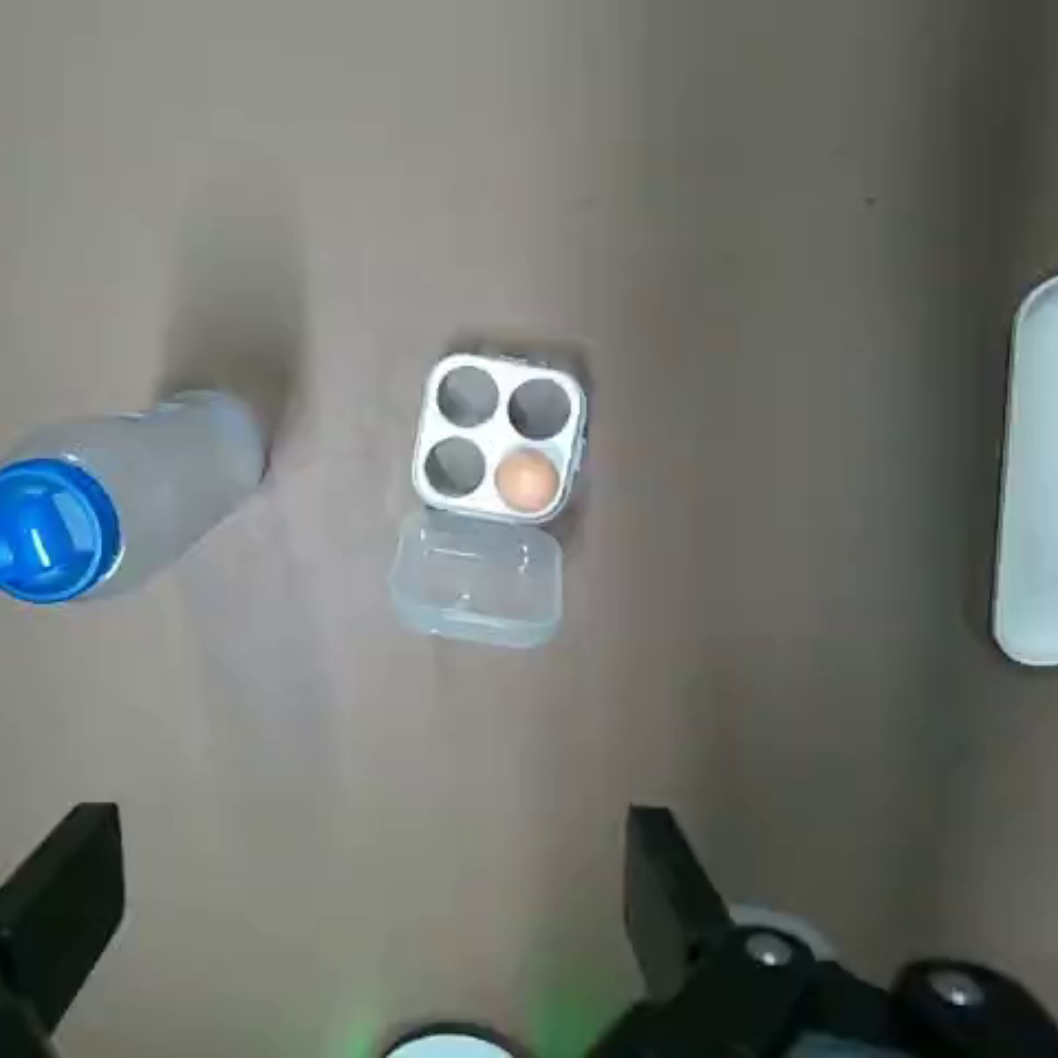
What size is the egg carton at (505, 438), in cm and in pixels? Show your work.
Real size ≈ 10.8 cm
Endpoints: (418, 423), (581, 452)
Size in the image = √((581 - 418)² + (452 - 423)²) = 166 px
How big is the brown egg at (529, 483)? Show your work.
Real size ≈ 4.1 cm
Endpoints: (504, 458), (549, 503)
Size in the image = √((549 - 504)² + (503 - 458)²) = 64 px
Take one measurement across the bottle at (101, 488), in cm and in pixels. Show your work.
Real size ≈ 8.4 cm
Endpoints: (86, 420), (125, 589)
Size in the image = √((125 - 86)² + (589 - 420)²) = 173 px
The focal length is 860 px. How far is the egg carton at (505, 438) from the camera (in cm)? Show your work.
Depth = focal length · real size / size in the image = 860 · 10.8 / 166 = 56.0 cm
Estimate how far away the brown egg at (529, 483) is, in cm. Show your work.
Depth = focal length · real size / size in the image = 860 · 4.1 / 64 = 55.1 cm
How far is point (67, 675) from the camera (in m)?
0.649
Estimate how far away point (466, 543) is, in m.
0.587
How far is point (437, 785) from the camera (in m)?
0.655
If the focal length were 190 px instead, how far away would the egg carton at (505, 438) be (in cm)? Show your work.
Depth = focal length · real size / size in the image = 190 · 10.8 / 166 = 12.4 cm
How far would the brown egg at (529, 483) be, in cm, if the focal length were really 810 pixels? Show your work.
Depth = focal length · real size / size in the image = 810 · 4.1 / 64 = 51.9 cm
